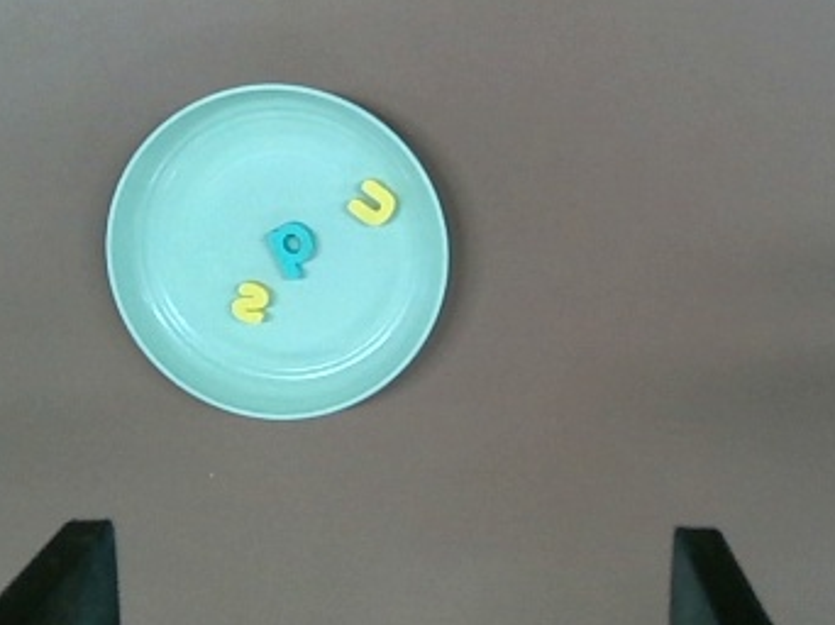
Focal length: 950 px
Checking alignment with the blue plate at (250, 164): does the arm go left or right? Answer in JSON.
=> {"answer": "left"}
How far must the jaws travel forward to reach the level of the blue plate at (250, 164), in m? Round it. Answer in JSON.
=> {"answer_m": 0.40}
